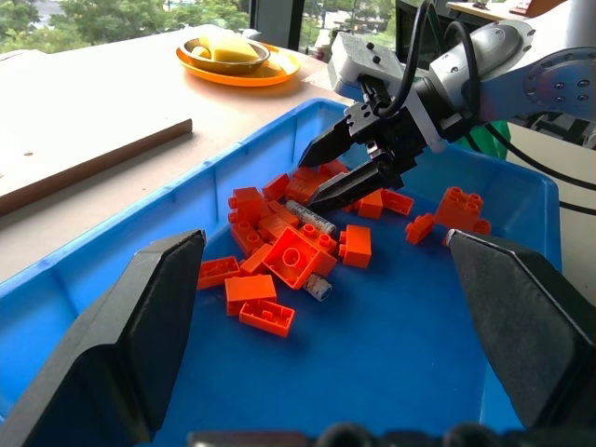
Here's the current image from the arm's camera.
Tell me the actual length of the small orange block at (355, 239). Answer in millimetres.
=> 31
Which is nearer to the camera, would you say: the small orange block at (355, 239) or the blue bin?
=> blue bin
To grasp the small orange block at (355, 239), what opening width is needed, in millimetres?
=> 22
How far does the small orange block at (355, 239) sit from the blue bin at (386, 356), in millimetres?
=> 86
From where this photo was taken, how far away is the red-orange block at (214, 272), in millimetres?
=> 236
